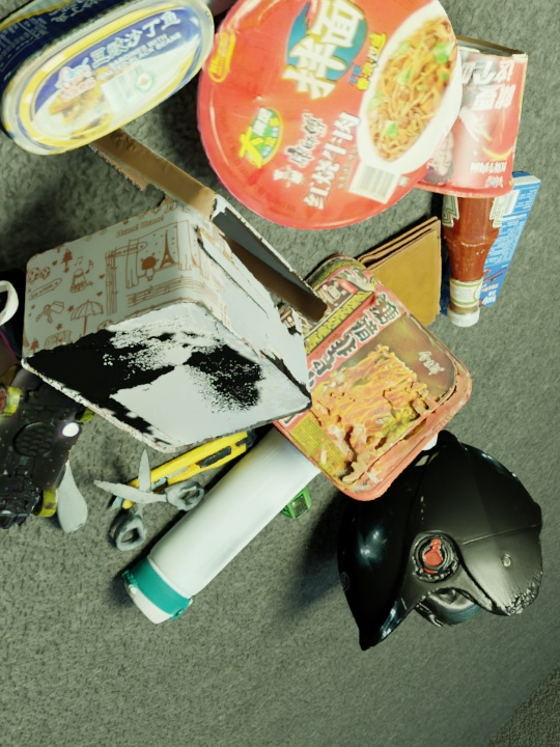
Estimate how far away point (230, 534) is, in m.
0.914
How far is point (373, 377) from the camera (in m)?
0.849
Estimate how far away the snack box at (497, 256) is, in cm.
102.9
